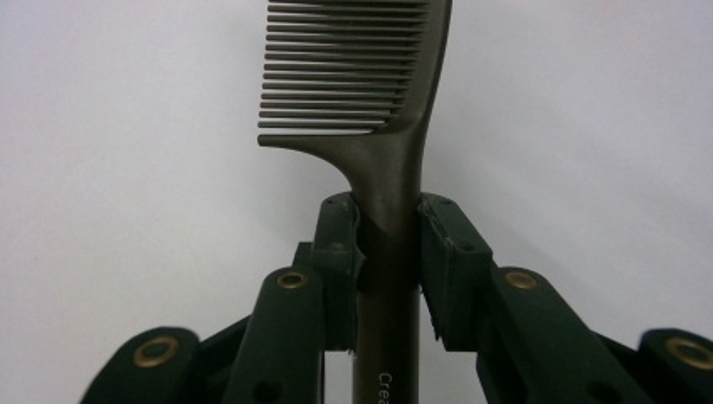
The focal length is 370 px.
Between the spot at pixel x=557, y=223 and the spot at pixel x=596, y=191, how far is it in meters?
0.023 m
Could you estimate how far the spot at pixel x=248, y=85 is from the camera in meters?
0.175 m
Of the two, the spot at pixel x=496, y=293 and the spot at pixel x=596, y=191, which is closest to the camera?
the spot at pixel x=496, y=293
Of the spot at pixel x=36, y=268 and the spot at pixel x=451, y=302, is the latter farther from the camera?
no
How far off is the spot at pixel x=557, y=223 from whoever took this picture in meters?
0.156 m
Estimate the distance from the camera to the spot at pixel x=340, y=95. In meters, please.
0.080 m
